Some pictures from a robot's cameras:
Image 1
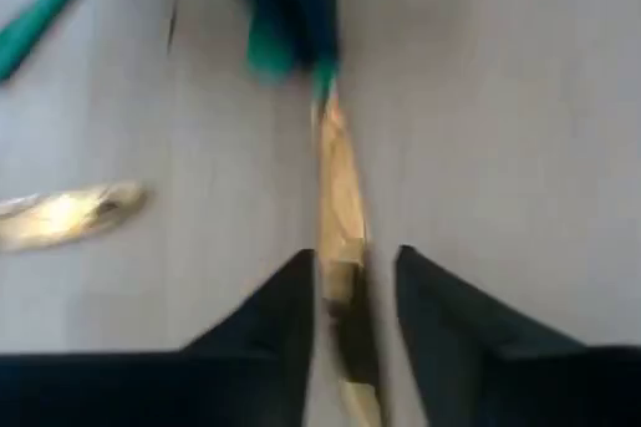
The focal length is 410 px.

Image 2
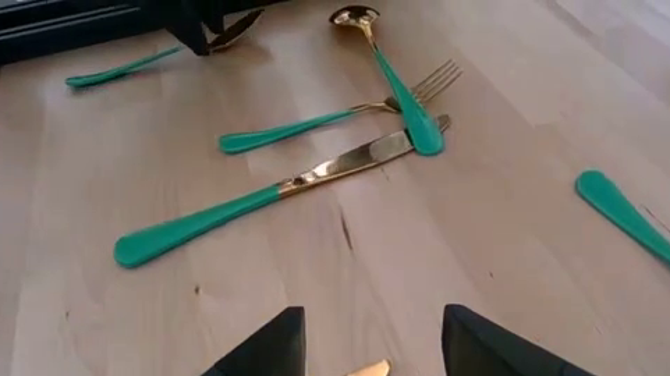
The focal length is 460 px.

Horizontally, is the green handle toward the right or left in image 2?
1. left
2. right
2

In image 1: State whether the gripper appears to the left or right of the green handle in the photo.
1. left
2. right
2

